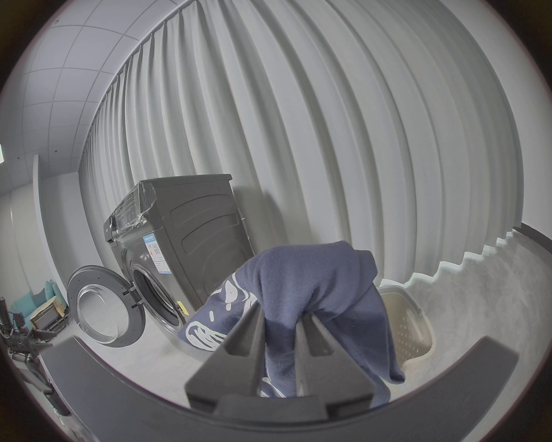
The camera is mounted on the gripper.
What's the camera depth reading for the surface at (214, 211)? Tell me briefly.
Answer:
Depth: 20.0 inches.
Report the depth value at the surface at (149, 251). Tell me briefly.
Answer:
Roughly 12.7 inches.
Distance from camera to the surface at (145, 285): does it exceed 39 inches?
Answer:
No
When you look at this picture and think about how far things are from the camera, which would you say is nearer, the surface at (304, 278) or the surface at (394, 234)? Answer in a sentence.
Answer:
The surface at (304, 278) is closer to the camera.
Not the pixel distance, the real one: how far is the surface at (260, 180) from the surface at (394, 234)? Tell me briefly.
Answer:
Roughly 30.6 inches.
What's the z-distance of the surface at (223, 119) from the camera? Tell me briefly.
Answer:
Approximately 27.2 inches.
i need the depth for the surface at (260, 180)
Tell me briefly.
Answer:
31.8 inches, roughly.
